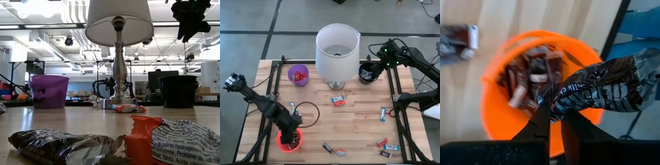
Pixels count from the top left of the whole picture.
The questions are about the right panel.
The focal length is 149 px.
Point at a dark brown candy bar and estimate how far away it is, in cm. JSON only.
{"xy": [609, 89], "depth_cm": 7.2}
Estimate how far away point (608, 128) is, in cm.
174.3
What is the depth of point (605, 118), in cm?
165.9
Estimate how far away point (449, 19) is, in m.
0.196
